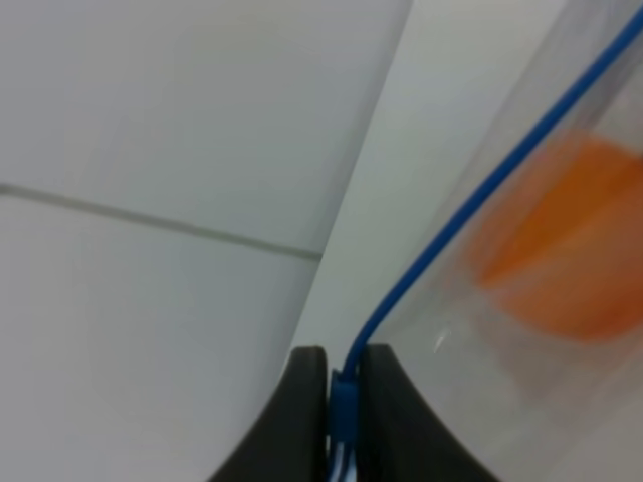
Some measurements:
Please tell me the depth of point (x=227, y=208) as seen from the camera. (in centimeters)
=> 30.3 cm
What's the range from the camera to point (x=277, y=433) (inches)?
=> 3.5 in
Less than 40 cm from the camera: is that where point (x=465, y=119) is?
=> Yep
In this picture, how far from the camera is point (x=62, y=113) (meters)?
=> 0.266 m
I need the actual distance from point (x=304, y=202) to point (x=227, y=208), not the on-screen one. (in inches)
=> 1.5 in
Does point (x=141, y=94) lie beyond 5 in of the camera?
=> Yep
